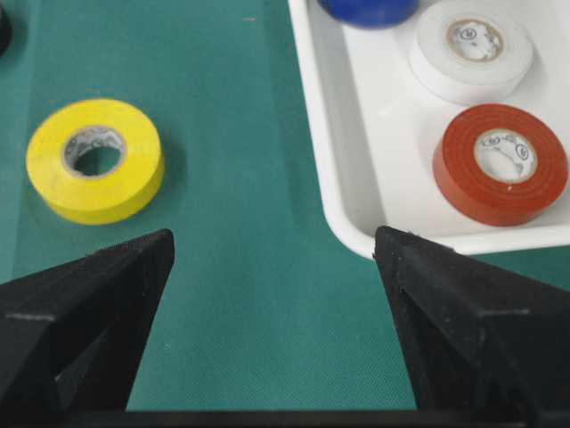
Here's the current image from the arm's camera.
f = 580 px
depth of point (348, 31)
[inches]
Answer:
15 in
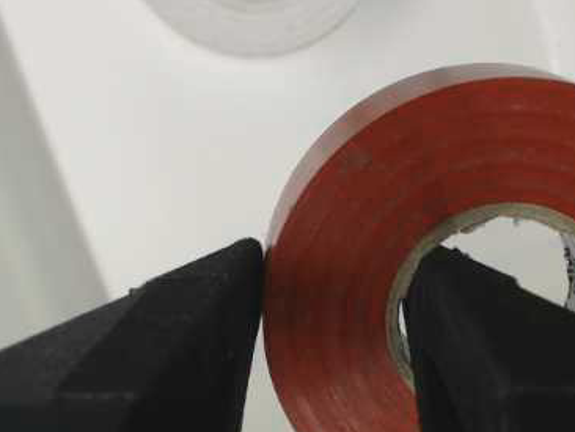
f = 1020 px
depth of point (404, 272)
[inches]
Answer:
6 in
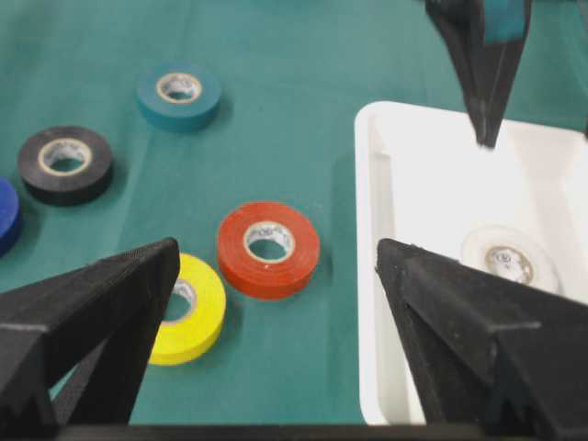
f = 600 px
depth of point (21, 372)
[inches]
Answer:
3 in
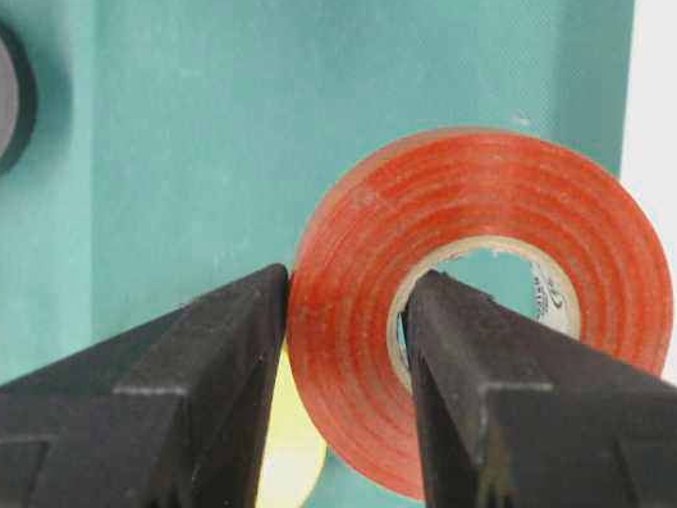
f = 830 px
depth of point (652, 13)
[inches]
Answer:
10 in
